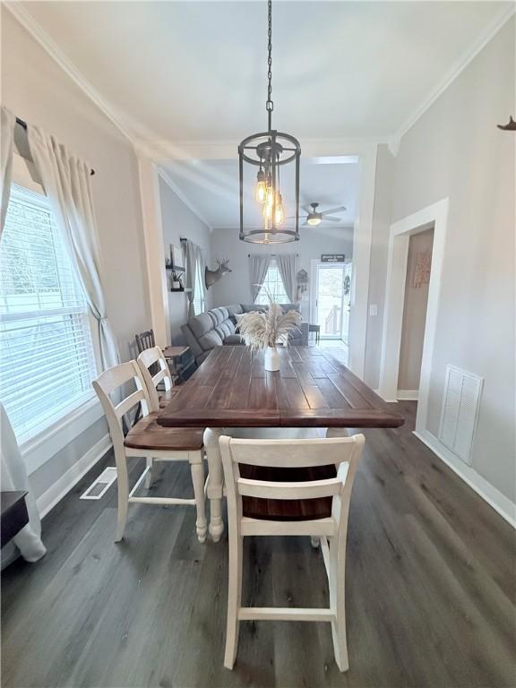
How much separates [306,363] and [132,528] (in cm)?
150

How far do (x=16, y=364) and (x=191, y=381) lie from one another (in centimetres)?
100

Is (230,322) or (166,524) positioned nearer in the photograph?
(166,524)

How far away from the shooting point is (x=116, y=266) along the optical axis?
2.52 metres

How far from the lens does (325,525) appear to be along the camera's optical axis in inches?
37.0

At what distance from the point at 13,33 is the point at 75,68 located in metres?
0.49

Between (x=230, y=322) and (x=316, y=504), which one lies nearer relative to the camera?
(x=316, y=504)

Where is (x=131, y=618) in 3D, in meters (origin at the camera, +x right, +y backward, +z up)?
(-0.54, -1.13, -1.16)

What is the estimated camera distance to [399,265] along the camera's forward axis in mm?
2900

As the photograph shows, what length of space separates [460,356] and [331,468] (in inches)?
57.9

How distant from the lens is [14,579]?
4.24 ft

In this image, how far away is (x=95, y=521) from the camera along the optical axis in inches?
63.5

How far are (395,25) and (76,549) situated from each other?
139 inches

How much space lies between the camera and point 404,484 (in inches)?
74.7

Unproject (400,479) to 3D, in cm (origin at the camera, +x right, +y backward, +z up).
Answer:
(104, -194, -99)

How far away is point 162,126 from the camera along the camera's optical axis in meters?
2.62

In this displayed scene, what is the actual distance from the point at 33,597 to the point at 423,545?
1.93 metres

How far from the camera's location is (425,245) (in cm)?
296

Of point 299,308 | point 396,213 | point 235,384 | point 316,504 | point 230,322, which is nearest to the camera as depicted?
point 316,504

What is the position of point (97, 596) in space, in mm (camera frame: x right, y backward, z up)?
(-734, -1219, -1151)

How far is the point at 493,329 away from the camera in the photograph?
1702 mm

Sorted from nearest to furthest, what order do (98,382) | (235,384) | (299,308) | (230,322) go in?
(98,382) → (235,384) → (230,322) → (299,308)

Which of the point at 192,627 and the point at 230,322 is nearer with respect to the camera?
the point at 192,627
